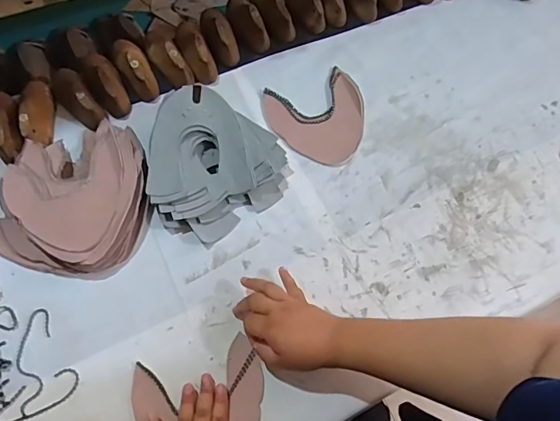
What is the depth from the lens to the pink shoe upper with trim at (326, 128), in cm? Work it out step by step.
Edge pixels: (261, 110), (364, 110)
True size parallel to the image plane ≈ 17.4 cm
Size in the image = 364 - 261 = 103 px
Focal length ≈ 450 px
Depth = focal length * true size / size in the image = 450 * 17.4 / 103 = 76.0 cm
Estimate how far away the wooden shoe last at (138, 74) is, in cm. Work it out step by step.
Edge pixels: (116, 39), (155, 99)
True size parallel to the image plane ≈ 12.0 cm
Size in the image = sqrt((155 - 116)^2 + (99 - 39)^2) = 72 px
Depth = focal length * true size / size in the image = 450 * 12.0 / 72 = 75.0 cm
